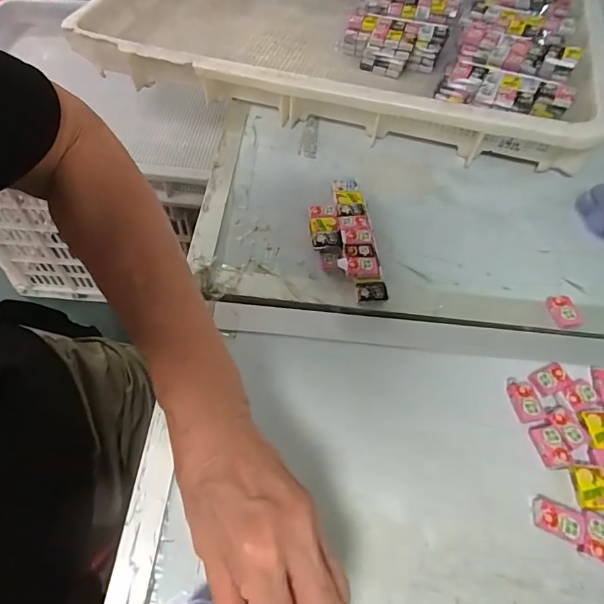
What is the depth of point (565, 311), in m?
0.357
